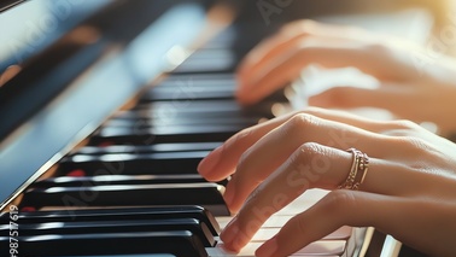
Please estimate the real-world length of the black piano key near (x=121, y=215), taking its longest visible dimension. (in inches) Digits only. 3.4
What is the true 3D distance from the black piano key near (x=121, y=215) to the gold ring near (x=356, y=170), in inches? Digits only. 3.9
